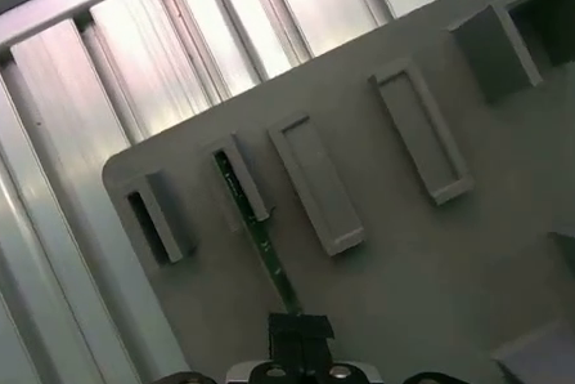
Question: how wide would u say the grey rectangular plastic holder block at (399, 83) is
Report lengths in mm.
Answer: It's about 18 millimeters across.

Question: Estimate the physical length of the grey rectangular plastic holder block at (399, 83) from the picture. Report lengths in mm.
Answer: About 58 millimeters.

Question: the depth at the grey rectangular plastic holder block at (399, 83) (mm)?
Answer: It's roughly 205 millimeters from the lens.

